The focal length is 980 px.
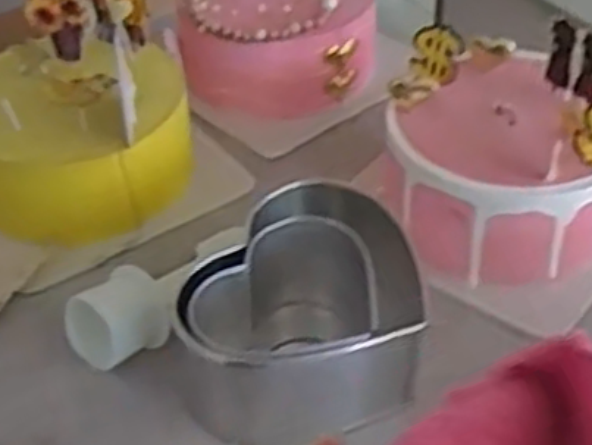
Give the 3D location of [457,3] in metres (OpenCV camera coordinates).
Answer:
(0.221, -0.300, 1.333)

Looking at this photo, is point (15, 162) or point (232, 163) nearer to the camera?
point (15, 162)

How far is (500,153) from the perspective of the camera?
2.225ft

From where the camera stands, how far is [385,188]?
788 mm

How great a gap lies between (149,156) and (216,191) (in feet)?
0.238

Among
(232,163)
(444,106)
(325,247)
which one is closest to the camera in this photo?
(325,247)

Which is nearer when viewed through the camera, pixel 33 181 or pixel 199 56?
pixel 33 181

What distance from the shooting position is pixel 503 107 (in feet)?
2.319

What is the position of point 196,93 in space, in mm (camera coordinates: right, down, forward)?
(-89, -115, 868)

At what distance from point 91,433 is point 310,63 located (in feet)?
1.201

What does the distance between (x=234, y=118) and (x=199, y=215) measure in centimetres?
12.7

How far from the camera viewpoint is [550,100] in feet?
2.339

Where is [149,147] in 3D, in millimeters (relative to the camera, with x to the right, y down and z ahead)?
(-109, -56, 725)

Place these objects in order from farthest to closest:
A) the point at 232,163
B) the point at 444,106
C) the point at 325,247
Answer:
the point at 232,163, the point at 444,106, the point at 325,247

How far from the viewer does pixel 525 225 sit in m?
0.660

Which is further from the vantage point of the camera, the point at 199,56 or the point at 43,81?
the point at 199,56

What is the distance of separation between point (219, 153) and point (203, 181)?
4.0 cm

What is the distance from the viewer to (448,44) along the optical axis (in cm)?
72.1

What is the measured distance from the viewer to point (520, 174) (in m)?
0.657

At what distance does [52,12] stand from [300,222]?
28.1 cm

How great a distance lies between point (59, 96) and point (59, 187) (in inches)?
3.03

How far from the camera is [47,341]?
673 millimetres

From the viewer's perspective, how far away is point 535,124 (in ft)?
2.273
